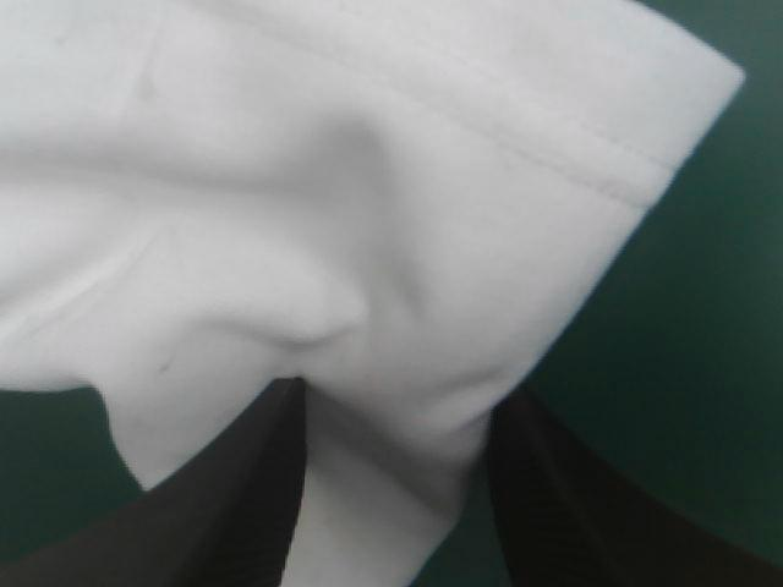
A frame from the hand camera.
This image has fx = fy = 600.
<question>Figure out whether the sleeve at (340, 229) lies left or right of the hand. Tell me briefly.</question>
<answer>From what I can see, left.</answer>
